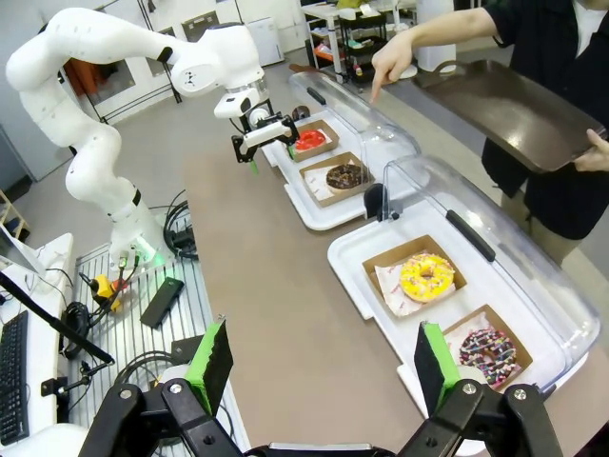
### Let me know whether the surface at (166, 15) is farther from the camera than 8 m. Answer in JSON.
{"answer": false}

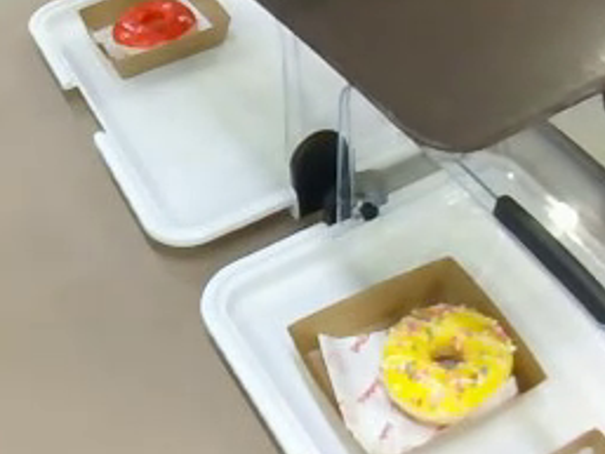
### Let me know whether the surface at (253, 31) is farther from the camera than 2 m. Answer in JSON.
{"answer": false}

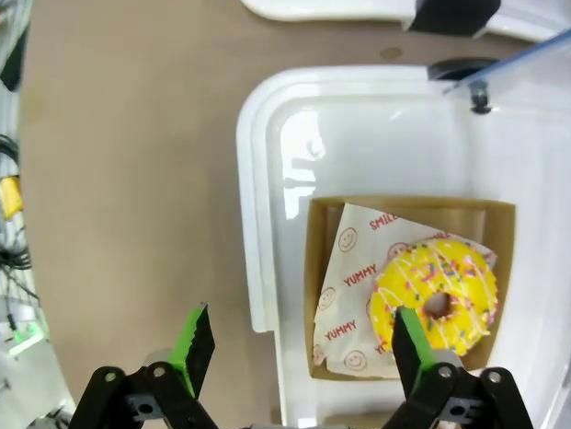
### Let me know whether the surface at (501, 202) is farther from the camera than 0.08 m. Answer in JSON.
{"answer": true}

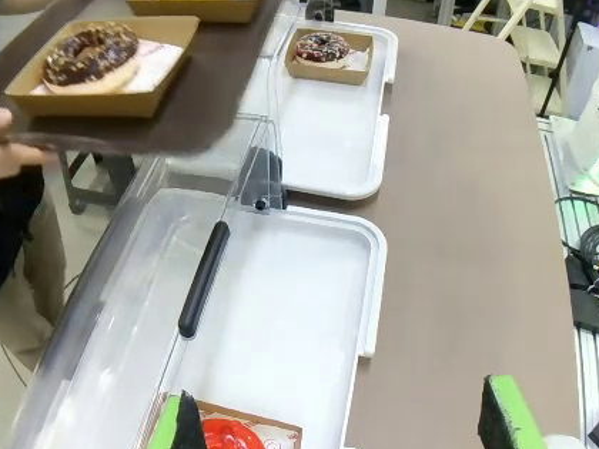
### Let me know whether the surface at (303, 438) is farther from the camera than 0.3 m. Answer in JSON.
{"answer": true}

